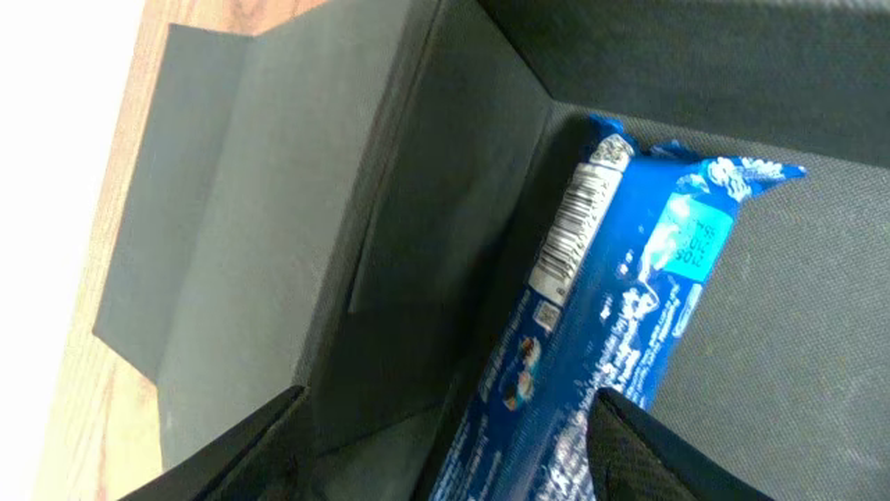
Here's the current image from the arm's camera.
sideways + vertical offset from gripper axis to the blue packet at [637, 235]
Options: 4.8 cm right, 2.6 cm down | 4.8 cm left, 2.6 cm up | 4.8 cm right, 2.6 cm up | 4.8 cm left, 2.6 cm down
4.8 cm right, 2.6 cm up
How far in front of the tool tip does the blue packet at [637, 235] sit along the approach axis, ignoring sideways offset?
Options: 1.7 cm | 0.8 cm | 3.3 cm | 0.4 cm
3.3 cm
